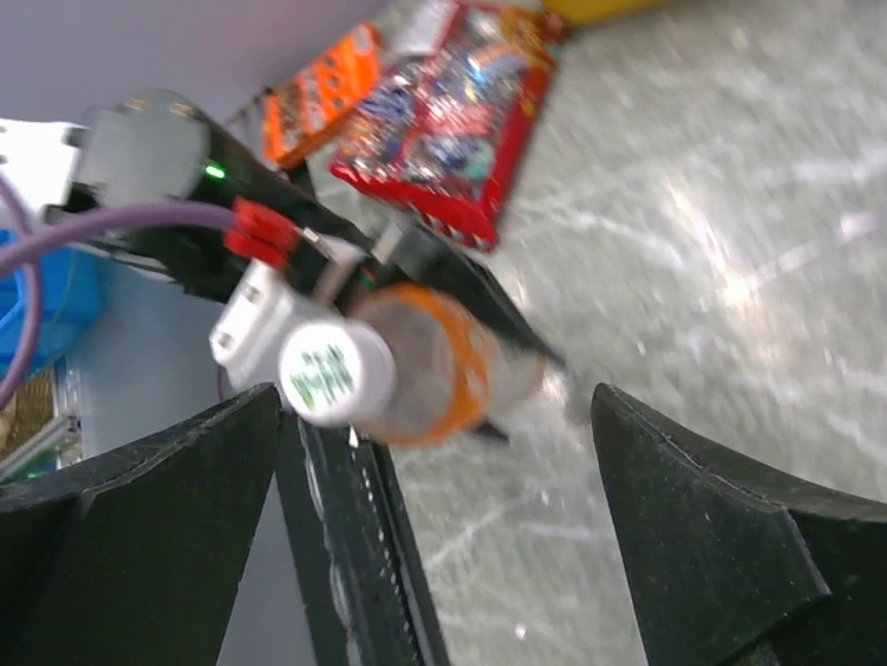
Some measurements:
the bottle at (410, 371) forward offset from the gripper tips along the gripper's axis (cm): 2.7
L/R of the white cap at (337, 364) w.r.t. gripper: left
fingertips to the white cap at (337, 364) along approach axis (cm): 1.3
